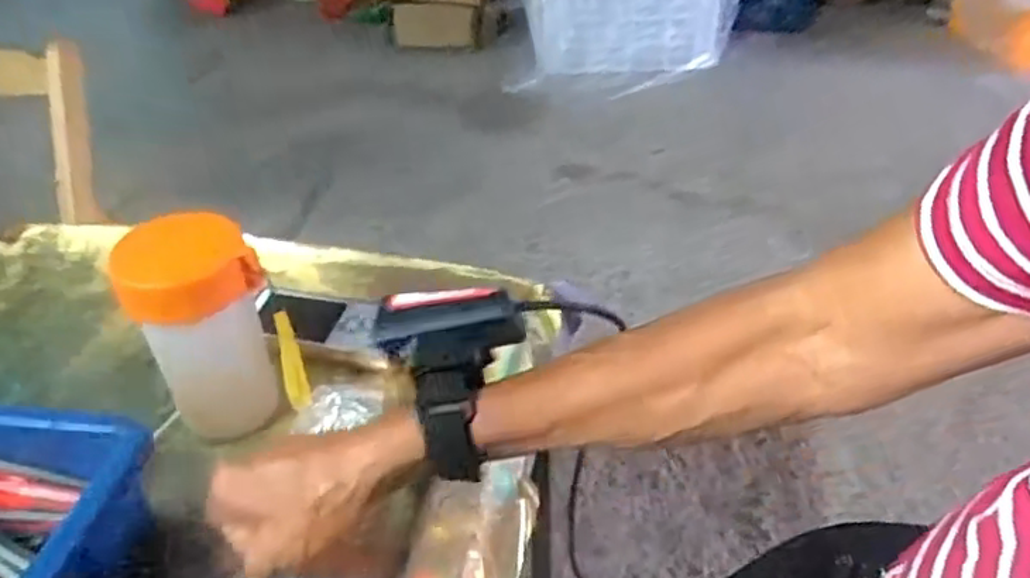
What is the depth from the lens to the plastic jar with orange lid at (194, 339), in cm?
47.0
